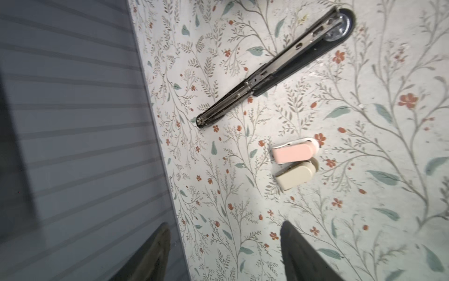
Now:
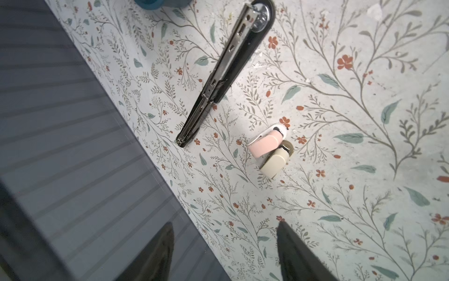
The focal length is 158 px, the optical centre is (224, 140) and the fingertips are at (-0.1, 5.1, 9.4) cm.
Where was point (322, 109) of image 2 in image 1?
[365, 139]
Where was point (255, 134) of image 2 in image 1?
[282, 141]
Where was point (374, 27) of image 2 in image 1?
out of view
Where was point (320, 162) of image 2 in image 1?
[341, 191]
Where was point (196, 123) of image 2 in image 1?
[224, 109]
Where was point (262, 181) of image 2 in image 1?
[269, 191]
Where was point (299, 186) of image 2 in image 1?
[308, 209]
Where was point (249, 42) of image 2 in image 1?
[316, 48]
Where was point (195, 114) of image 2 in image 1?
[228, 100]
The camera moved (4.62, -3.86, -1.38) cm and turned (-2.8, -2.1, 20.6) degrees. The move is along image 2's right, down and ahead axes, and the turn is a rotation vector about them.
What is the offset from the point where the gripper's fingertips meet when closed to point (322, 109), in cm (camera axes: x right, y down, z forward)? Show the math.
In image 1: (365, 139)
Lens distortion: small
With the camera's turn undone = (365, 139) rotated by (2.8, 2.1, -20.6) degrees = (366, 78)
Disparity in x = 366 − 322 = 44 px
Pixels from centre = 366 − 224 = 142 px
Depth = (focal length × move right − pixels from centre × move ahead) ÷ disparity = (158 × 4.62 − 142 × (-1.38)) ÷ 44 = (729.96 − (-195.96)) ÷ 44 = 925.92 ÷ 44 = 21.0 cm
Right of the camera ≈ 13.0 cm
Down from the camera ≈ -3.8 cm
Offset = (right, down, depth) − fingertips = (13.0, -3.8, 21.0) − (-0.1, 5.1, 9.4) = (13.1, -8.9, 11.6) cm
Between the fingers? no
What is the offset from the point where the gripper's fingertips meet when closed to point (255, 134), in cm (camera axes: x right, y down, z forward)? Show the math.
In image 1: (282, 141)
Lens distortion: small
With the camera's turn undone = (282, 141) rotated by (2.8, 2.1, -20.6) degrees = (284, 112)
Disparity in x = 284 − 255 = 29 px
Pixels from centre = 284 − 224 = 60 px
Depth = (focal length × move right − pixels from centre × move ahead) ÷ disparity = (158 × 4.62 − 60 × (-1.38)) ÷ 29 = (729.96 − (-82.8)) ÷ 29 = 812.76 ÷ 29 = 28.0 cm
Right of the camera = (x − centre x) × depth ÷ focal length = (255 − 224) × 28.0 ÷ 158 = 5.5 cm
Down from the camera = (y − centre y) × depth ÷ focal length = (134 − 140) × 28.0 ÷ 158 = -1.1 cm
Offset = (right, down, depth) − fingertips = (5.5, -1.1, 28.0) − (-0.1, 5.1, 9.4) = (5.6, -6.2, 18.6) cm
Between the fingers? no
